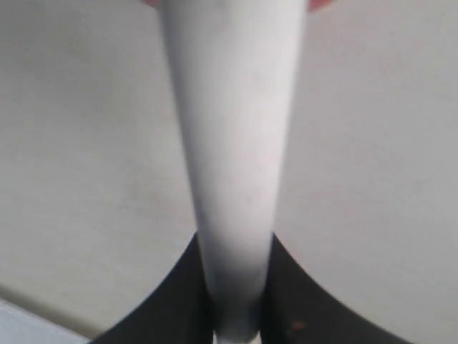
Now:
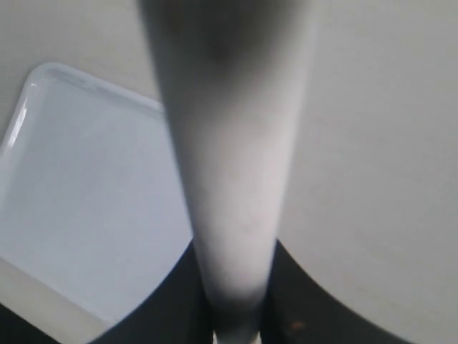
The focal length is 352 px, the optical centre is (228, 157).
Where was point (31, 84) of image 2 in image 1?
out of view
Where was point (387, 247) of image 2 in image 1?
out of view
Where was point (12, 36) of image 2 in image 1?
out of view
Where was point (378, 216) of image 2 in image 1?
out of view
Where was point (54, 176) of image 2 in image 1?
out of view
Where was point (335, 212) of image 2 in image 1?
out of view
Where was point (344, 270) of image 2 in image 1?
out of view
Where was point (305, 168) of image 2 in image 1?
out of view
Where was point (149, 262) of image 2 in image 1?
out of view
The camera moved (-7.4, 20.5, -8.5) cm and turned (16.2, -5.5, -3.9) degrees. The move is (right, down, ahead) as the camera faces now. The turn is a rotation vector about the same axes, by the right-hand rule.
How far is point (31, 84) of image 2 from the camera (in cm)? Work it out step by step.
Same point in image 1: out of view, so can't triangulate
Depth by eye ≈ 34.6 cm
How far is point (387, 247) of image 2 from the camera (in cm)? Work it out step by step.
Same point in image 1: out of view, so can't triangulate
Depth by eye ≈ 26.1 cm
